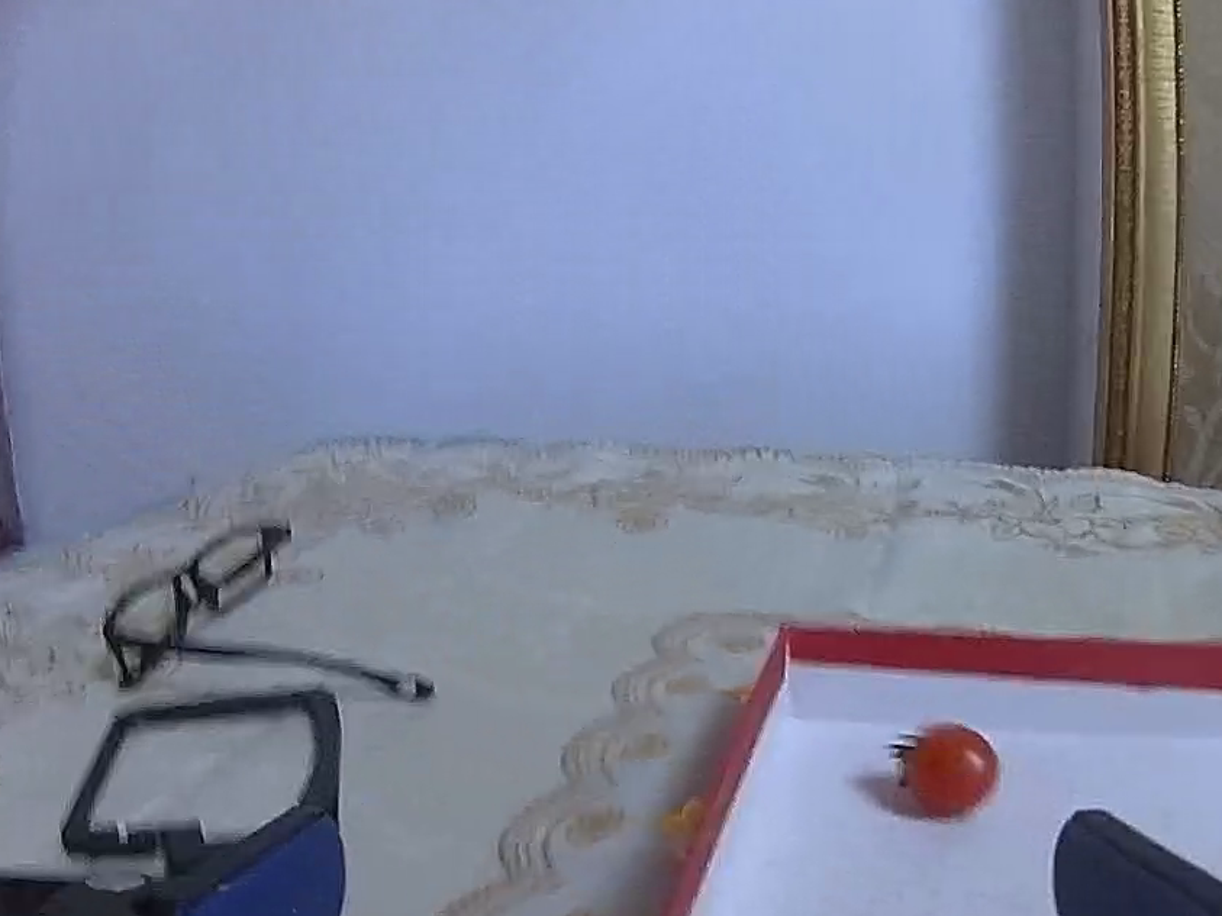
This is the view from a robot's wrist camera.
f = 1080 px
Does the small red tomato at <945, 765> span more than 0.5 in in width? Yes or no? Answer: yes
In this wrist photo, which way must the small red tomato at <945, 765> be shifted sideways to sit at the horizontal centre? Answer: left
